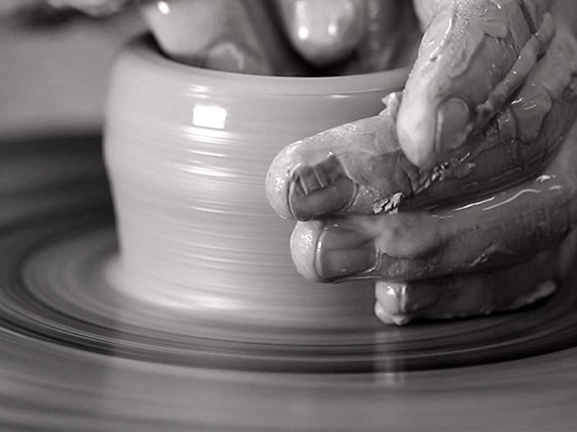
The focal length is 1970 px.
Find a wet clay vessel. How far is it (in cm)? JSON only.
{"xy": [222, 186], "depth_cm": 47.1}
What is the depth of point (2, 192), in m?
0.581
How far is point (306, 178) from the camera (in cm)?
42.8
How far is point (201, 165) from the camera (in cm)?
47.4
